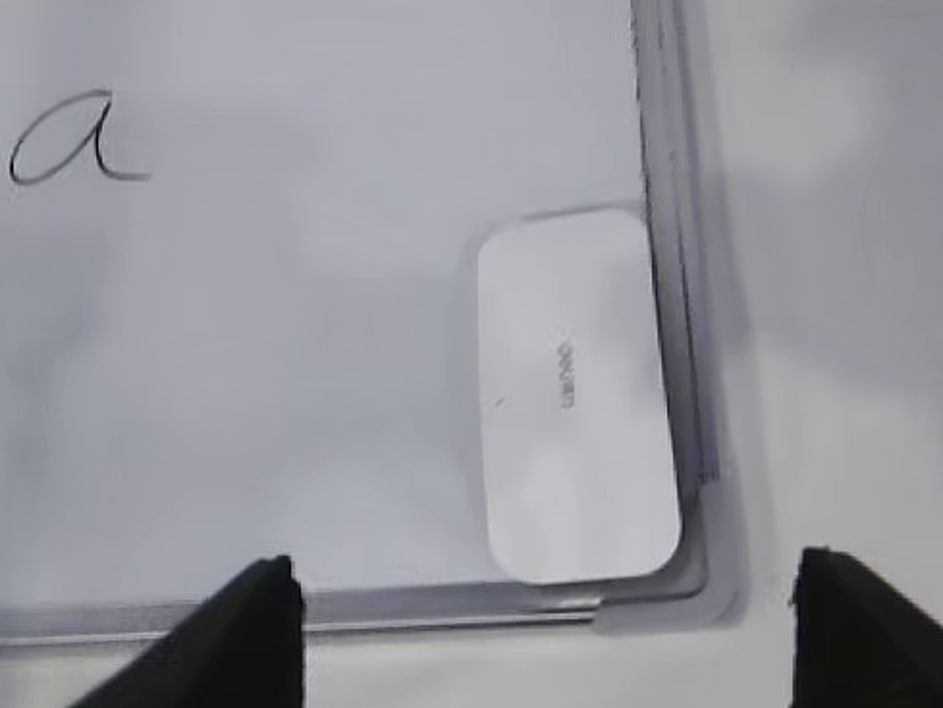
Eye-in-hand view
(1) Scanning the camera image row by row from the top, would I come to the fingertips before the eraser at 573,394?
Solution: no
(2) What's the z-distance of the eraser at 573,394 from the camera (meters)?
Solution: 0.307 m
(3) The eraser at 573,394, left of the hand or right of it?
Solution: right
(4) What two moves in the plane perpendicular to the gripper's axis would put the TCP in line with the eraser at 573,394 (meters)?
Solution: 0.013 m right; 0.048 m down
